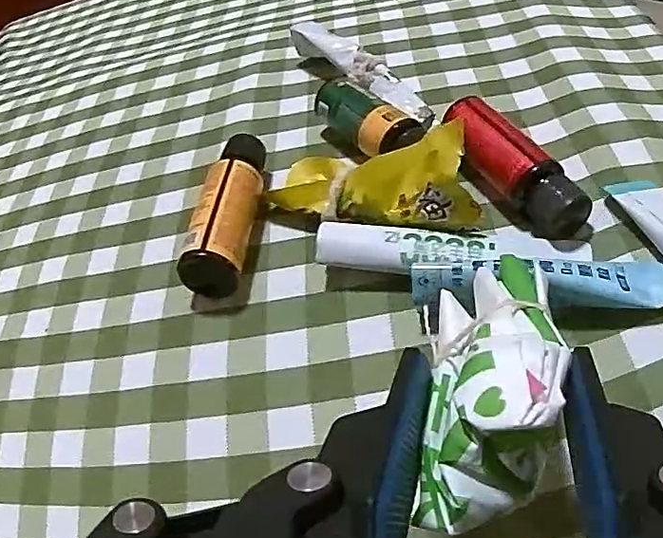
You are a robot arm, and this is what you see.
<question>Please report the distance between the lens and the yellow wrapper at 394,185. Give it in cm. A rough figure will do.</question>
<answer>20 cm</answer>
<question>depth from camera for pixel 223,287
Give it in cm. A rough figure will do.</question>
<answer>21 cm</answer>
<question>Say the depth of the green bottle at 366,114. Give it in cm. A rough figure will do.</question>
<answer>23 cm</answer>
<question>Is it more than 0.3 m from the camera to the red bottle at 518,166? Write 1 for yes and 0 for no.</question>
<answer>0</answer>
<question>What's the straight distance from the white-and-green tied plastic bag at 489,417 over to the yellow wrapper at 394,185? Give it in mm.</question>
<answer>121 mm</answer>
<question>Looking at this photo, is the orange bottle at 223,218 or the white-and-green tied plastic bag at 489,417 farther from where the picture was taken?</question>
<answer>the orange bottle</answer>
